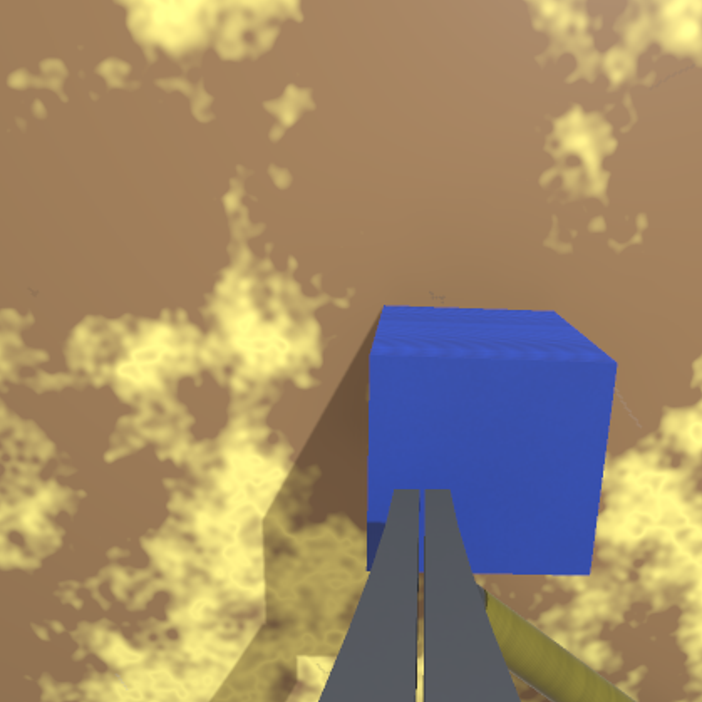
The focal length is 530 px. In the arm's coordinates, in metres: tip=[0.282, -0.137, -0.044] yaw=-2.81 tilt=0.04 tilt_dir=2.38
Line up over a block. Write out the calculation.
Block: pixel (491, 431)
Going straight down, the gripper lands at: (421, 510)
Gap right in the picture ~ 0.011 m
Gap up in the picture ~ 0.014 m
Picture right, in the arm's axes = (cos(yaw), sin(yaw)) = (cos(-2.81), sin(-2.81)) = (-0.946, -0.326)
Picture up, in the arm's axes = (-sin(yaw), cos(yaw)) = (0.326, -0.946)
Move = gap right * picture right + gap up * picture up = 0.011 * (-0.946, -0.326) + 0.014 * (0.326, -0.946) = (-0.006, -0.017) m
Goal = tip + move = (0.282, -0.137) + (-0.006, -0.017) = (0.276, -0.154) m
Length of the move = sqrt((-0.006)**2 + (-0.017)**2) = 0.018 m
Already lined up (within 0.02 m)? 0.018 < 0.02, so yes
